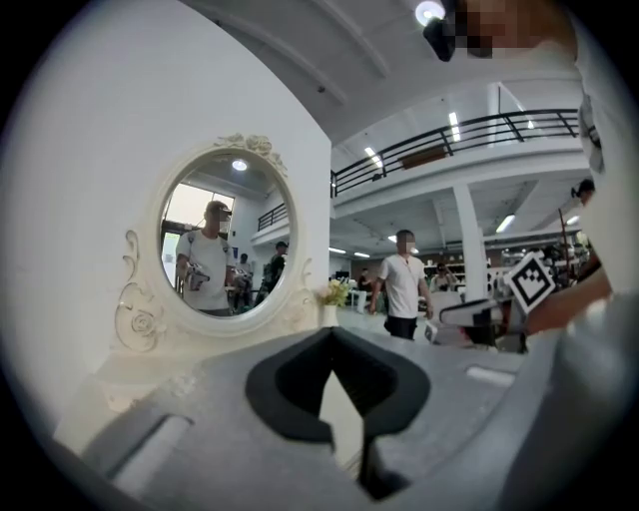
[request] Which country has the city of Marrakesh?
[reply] Marrakesh is in Morocco.
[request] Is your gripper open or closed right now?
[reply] It looks closed, with the tips of the black fingers meeting.
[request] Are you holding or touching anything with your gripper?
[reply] No, I can't see anything held between my fingers.
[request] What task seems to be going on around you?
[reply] Something at a white dressing table with a mirror, though the exact task isn't clear.
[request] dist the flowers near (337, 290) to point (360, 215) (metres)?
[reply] 3.01 m
